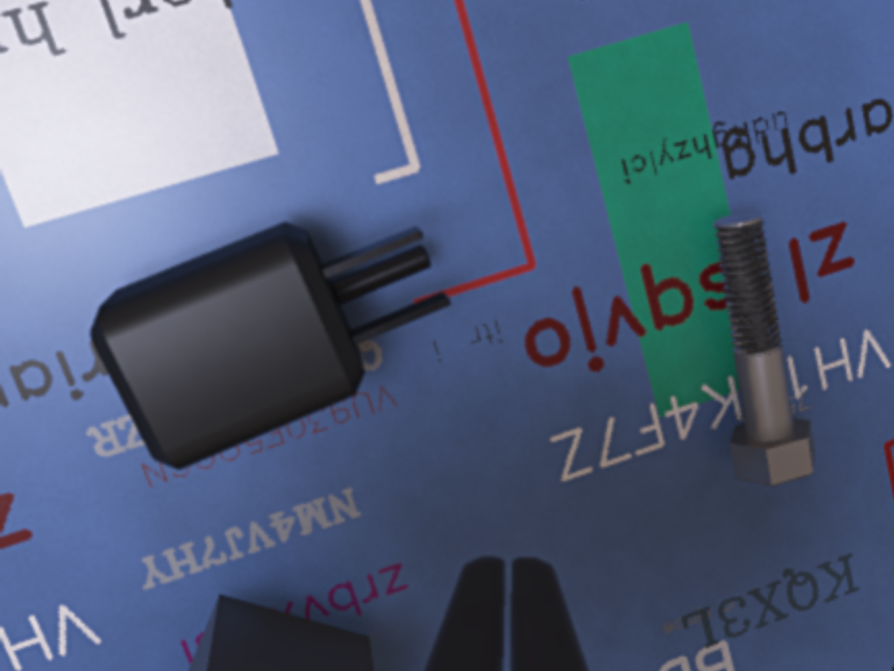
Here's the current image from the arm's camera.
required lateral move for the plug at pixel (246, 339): left
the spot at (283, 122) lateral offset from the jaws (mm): left: 42
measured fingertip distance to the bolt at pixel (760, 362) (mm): 104
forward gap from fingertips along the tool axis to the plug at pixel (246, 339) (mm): 60
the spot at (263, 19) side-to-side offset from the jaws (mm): left: 44
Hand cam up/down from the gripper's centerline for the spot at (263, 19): up
